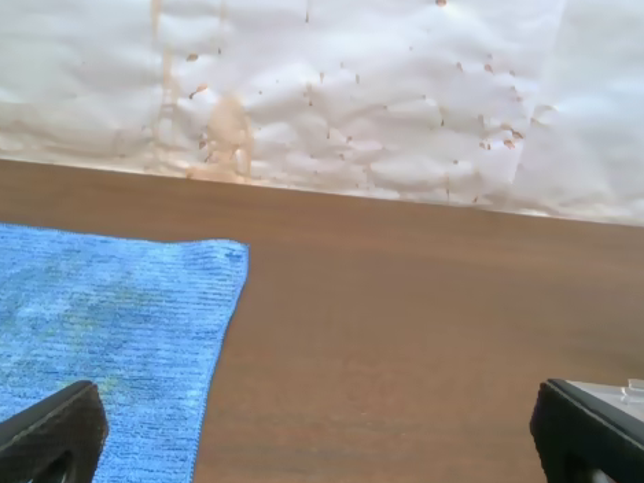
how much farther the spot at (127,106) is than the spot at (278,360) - 0.23 m
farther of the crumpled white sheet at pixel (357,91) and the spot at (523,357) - the crumpled white sheet at pixel (357,91)
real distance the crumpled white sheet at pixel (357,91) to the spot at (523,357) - 0.36 m
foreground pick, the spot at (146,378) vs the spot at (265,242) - the spot at (146,378)
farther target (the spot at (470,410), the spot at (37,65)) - the spot at (37,65)
